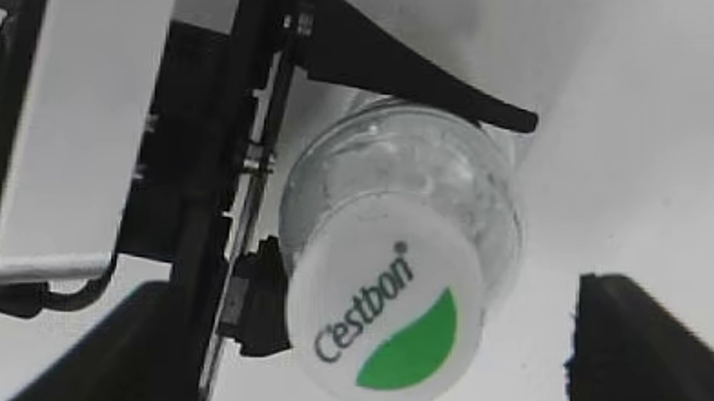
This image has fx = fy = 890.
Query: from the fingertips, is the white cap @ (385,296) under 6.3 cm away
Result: Yes.
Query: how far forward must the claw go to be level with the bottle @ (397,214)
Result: 0.040 m.
